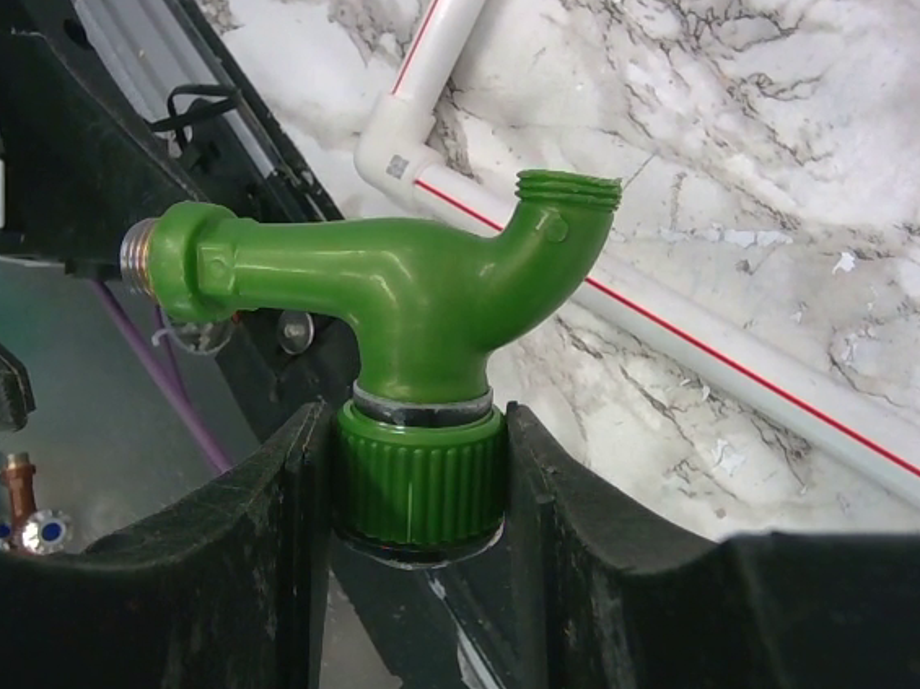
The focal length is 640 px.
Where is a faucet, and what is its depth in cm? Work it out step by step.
Pixel: (432, 297)
Edges: (370, 220), (401, 563)
Size in the image = √((401 − 370)² + (563 − 220)²) = 344 px
True size ≈ 6.8 cm
Depth = focal length × true size ÷ size in the image = 640 × 6.8 ÷ 344 = 12.7 cm
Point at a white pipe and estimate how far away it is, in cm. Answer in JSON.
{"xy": [888, 448], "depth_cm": 23.1}
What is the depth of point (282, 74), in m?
0.416
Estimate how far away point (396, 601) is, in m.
0.367
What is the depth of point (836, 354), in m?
0.259
